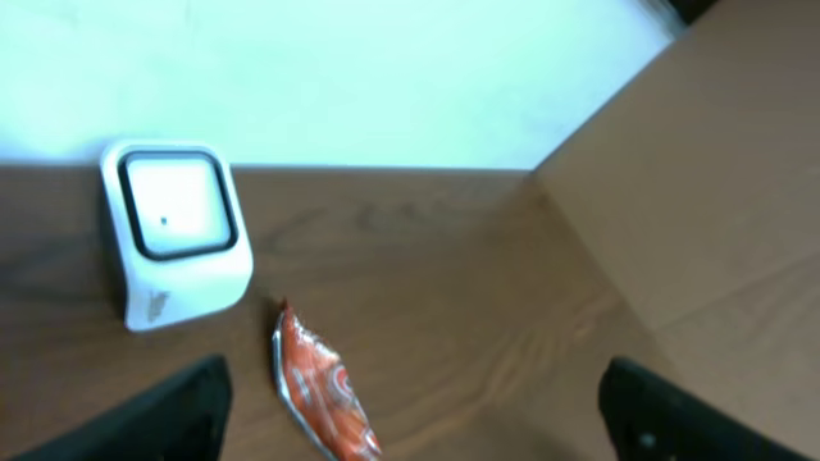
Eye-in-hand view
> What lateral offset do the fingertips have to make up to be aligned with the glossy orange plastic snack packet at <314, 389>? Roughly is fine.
8cm left
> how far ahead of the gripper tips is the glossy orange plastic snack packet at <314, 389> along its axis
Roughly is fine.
17cm
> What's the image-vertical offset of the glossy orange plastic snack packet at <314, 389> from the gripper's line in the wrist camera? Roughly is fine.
19cm down
